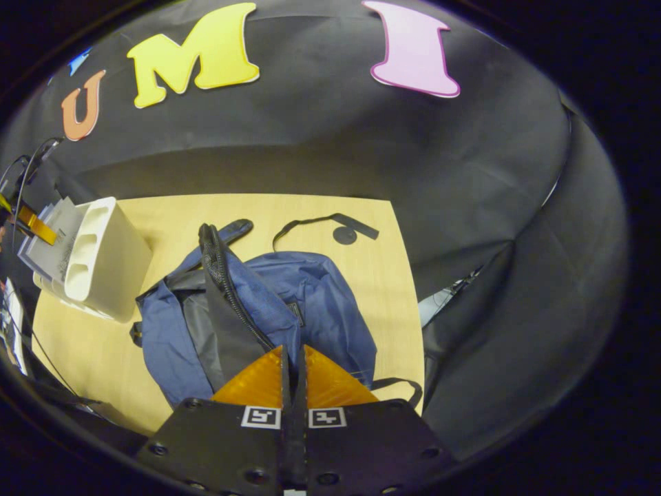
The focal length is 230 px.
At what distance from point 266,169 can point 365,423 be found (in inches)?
22.60

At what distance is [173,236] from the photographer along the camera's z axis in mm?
489

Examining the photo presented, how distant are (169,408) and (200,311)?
242 mm

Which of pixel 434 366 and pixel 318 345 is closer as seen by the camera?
pixel 318 345

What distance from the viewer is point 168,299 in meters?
0.337

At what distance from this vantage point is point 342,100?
0.349m

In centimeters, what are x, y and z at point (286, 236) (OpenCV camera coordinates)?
(-10.1, -3.1, 51.5)

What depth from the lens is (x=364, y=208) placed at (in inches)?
23.62

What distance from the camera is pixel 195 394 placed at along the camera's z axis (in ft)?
0.797

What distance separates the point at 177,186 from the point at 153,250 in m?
0.255

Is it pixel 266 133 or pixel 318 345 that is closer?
pixel 318 345

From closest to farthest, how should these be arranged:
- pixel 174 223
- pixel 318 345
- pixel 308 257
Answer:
1. pixel 318 345
2. pixel 308 257
3. pixel 174 223

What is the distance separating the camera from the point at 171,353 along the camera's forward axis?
27.7 cm

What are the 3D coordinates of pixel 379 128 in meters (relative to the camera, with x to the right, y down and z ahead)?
(0.109, -0.277, 0.401)

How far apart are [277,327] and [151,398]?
40.1 cm

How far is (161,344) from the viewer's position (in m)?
0.281

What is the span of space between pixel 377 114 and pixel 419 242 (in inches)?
17.86

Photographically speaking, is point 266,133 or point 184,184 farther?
point 184,184

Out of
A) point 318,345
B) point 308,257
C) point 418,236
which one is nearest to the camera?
point 318,345

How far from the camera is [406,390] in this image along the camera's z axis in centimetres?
31.1

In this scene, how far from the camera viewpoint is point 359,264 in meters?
0.486

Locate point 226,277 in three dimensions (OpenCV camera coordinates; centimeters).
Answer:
(-7.1, 2.2, 14.3)

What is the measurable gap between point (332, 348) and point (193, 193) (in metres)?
0.634
